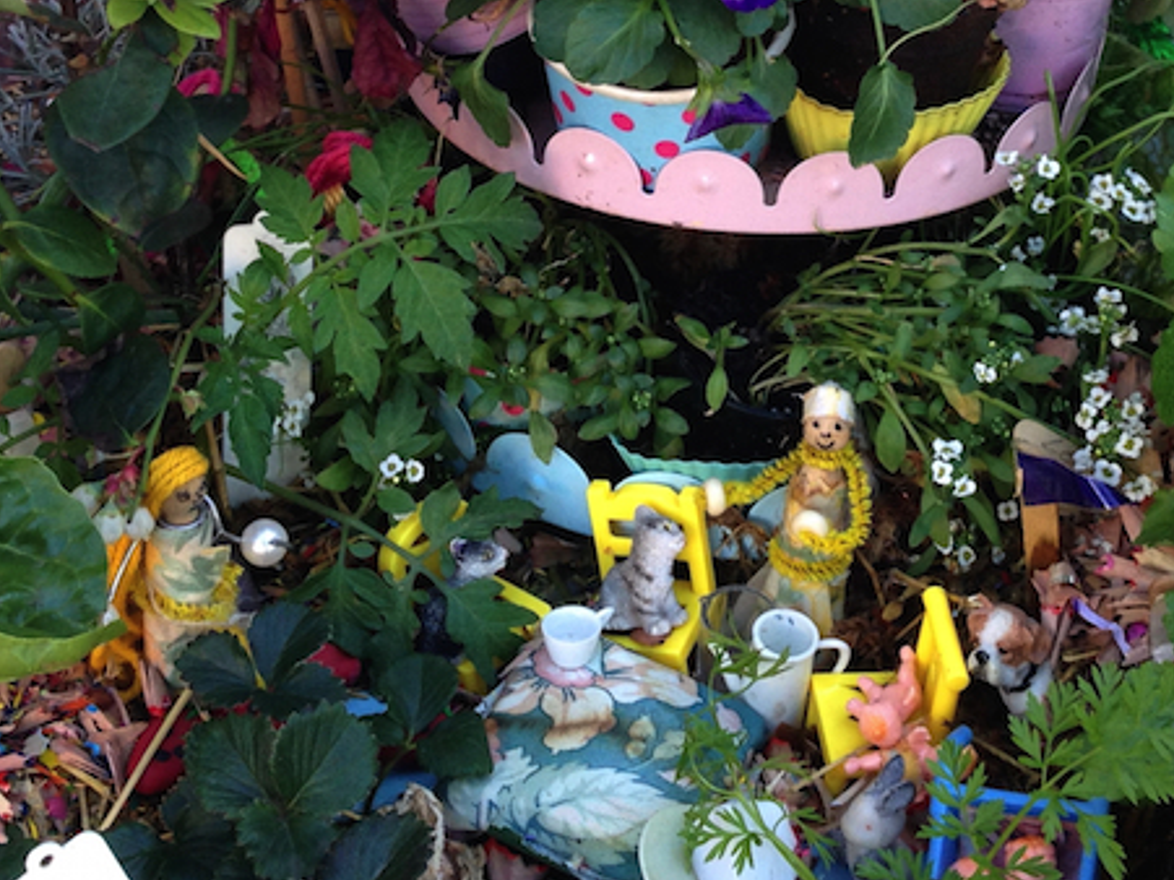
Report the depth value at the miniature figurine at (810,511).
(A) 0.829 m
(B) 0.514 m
(A)
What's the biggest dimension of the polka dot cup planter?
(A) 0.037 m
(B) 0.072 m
(B)
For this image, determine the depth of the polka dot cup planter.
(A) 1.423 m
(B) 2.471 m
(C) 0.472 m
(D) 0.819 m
(D)
